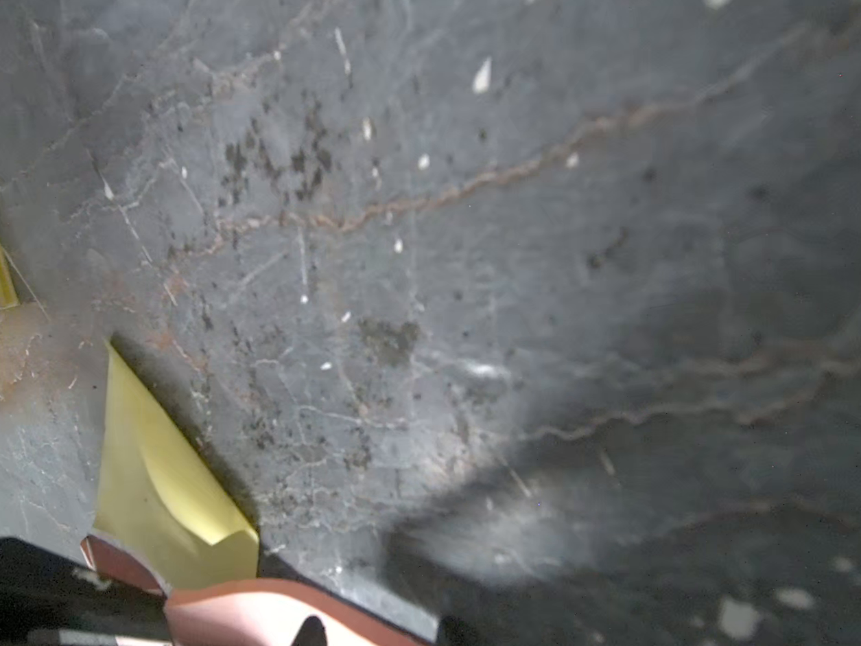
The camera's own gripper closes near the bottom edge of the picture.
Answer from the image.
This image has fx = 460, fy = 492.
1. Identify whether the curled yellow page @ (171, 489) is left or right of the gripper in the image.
Left, judging by the image.
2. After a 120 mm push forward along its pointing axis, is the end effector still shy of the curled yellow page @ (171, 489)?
no
